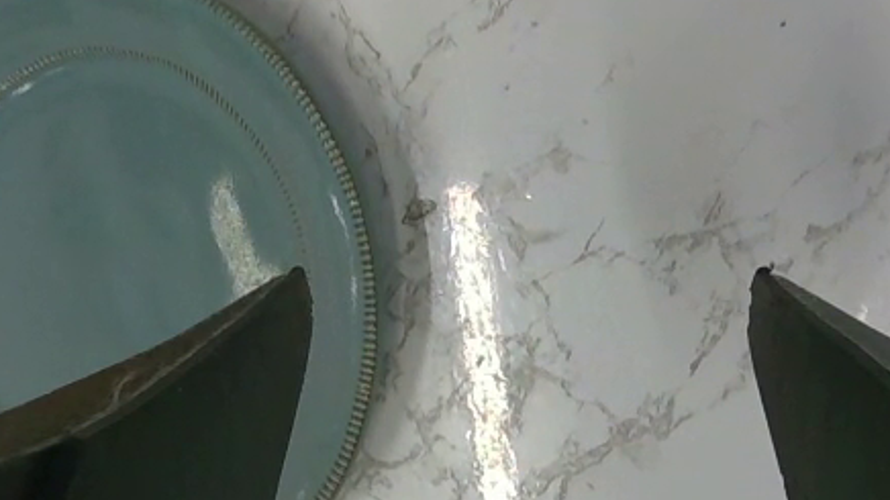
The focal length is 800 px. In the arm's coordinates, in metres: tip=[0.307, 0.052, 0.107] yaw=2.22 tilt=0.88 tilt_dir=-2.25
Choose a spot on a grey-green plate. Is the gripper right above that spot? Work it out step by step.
Grey-green plate: pixel (92, 243)
Where the gripper would land: (619, 247)
Error right in the image ≈ -0.197 m
Error up in the image ≈ -0.003 m
Image right, in the arm's axes = (cos(yaw), sin(yaw)) = (cos(2.22), sin(2.22)) = (-0.605, 0.797)
Image up, in the arm's axes = (-sin(yaw), cos(yaw)) = (-0.797, -0.605)
Move = error right × image right + error up × image up = -0.197 × (-0.605, 0.797) + (-0.003) × (-0.797, -0.605) = (0.122, -0.155) m
Target = tip + move = (0.307, 0.052) + (0.122, -0.155) = (0.429, -0.103) m
Length of the move = √(0.122² + (-0.155)²) = 0.197 m
Lined up (within 0.02 m)? 0.197 ≥ 0.02, so no
